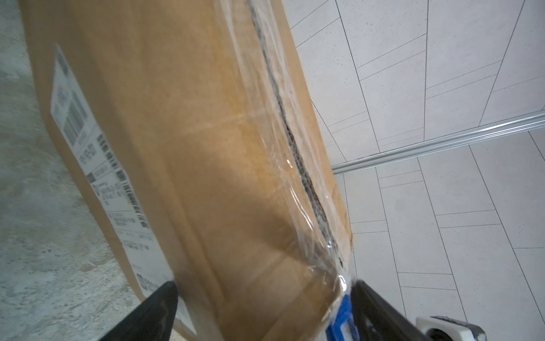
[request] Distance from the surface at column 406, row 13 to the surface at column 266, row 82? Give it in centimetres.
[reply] 45.8 cm.
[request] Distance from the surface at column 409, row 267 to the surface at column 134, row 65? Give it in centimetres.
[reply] 79.2 cm.
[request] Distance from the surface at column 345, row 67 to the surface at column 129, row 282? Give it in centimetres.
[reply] 53.8 cm.
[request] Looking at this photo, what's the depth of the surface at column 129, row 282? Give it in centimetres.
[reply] 16.4 cm.
